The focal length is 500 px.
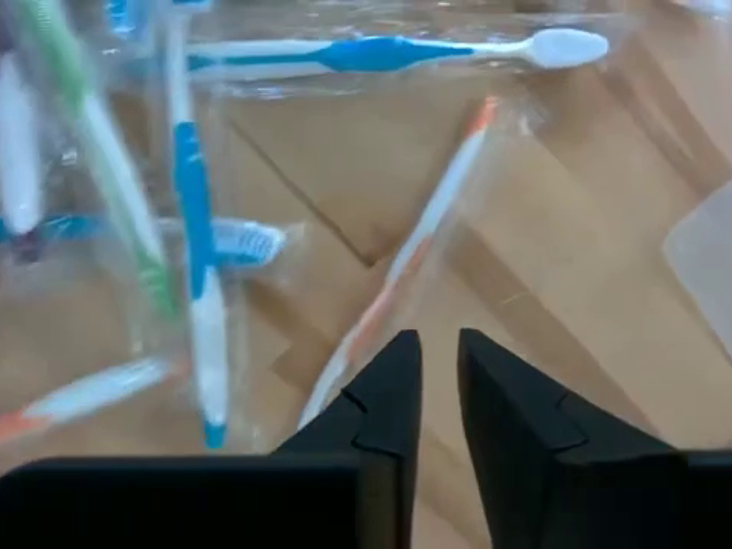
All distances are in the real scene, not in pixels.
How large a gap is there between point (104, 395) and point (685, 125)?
263mm

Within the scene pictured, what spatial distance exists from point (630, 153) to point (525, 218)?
0.052m

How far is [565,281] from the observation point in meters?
0.204

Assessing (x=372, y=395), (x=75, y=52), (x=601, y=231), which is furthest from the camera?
(x=601, y=231)

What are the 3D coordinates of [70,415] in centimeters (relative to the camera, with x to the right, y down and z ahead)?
(-11.9, 5.7, 20.8)

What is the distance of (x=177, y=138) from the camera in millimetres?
173

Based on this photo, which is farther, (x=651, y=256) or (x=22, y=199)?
(x=651, y=256)

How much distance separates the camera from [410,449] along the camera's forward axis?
0.078 meters

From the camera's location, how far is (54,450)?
0.210 metres

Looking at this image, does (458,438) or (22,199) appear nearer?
(22,199)

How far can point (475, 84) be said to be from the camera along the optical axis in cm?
19.0

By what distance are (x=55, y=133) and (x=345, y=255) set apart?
113mm

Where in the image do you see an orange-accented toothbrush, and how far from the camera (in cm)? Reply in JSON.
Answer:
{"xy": [404, 261], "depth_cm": 19.4}

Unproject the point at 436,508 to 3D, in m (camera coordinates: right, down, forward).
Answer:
(0.031, 0.103, 0.216)

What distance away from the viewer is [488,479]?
8.2cm

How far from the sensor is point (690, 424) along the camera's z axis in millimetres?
213

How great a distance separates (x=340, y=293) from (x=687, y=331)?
0.499 ft

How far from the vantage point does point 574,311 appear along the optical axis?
0.206m

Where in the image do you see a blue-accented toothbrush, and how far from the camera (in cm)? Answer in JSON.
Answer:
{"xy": [191, 199], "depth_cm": 17.6}
